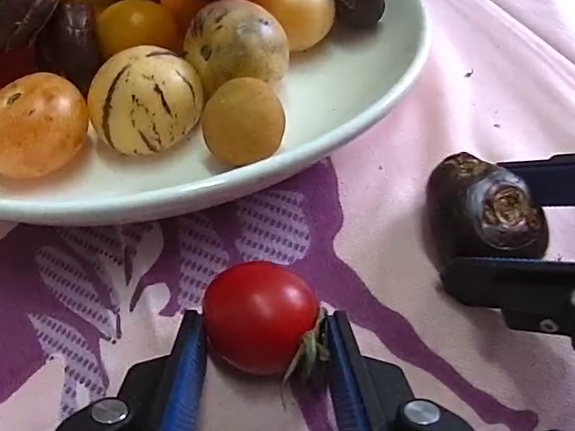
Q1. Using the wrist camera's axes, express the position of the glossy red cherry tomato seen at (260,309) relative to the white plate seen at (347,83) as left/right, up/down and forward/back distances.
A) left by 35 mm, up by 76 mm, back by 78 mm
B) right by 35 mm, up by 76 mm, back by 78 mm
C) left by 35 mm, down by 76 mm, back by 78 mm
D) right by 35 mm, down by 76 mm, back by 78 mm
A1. C

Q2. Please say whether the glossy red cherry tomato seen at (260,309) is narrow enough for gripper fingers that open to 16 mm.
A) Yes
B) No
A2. B

